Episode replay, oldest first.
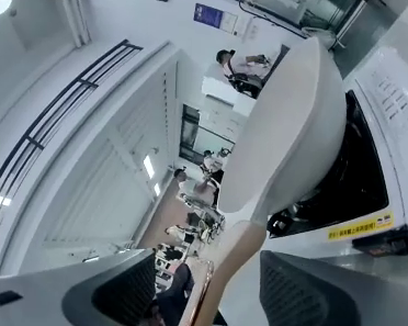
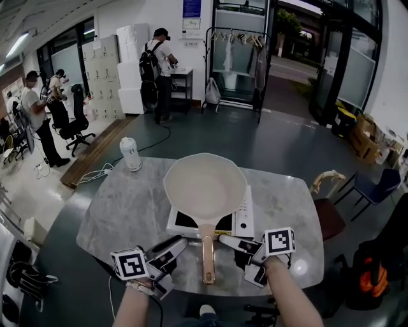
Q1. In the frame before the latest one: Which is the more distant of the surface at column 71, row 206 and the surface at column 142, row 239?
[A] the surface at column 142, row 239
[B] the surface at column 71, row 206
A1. A

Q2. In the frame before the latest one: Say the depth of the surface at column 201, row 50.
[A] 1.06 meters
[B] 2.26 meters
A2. B

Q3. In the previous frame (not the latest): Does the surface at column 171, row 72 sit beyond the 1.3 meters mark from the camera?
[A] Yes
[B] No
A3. A

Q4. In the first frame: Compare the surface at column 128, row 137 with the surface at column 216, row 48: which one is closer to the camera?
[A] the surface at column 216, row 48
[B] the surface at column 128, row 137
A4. A

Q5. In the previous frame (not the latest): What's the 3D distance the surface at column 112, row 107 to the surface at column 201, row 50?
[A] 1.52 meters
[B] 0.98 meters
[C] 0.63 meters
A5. A

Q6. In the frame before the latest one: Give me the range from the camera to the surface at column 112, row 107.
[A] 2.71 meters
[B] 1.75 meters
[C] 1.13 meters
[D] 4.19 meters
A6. B

